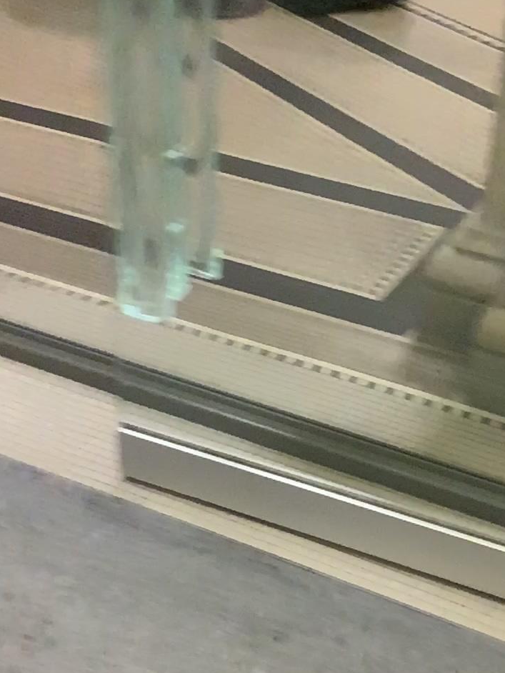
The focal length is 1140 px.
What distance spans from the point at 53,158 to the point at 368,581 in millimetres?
1945

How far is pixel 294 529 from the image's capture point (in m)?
1.94

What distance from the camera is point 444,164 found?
11.3 feet

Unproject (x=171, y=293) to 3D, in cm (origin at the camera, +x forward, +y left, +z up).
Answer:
(203, 14, 8)

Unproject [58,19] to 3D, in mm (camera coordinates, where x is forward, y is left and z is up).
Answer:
(4537, 751, 1234)

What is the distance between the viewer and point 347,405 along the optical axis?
231cm

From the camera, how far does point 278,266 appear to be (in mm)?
2913

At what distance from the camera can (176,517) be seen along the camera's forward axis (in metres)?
2.00

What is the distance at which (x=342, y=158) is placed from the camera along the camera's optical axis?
11.2 ft

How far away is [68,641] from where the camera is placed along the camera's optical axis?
1.76 meters

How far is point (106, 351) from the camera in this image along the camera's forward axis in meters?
2.44

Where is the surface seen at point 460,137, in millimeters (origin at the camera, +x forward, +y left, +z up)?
(3588, -661, 634)

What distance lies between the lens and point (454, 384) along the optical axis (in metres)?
2.37
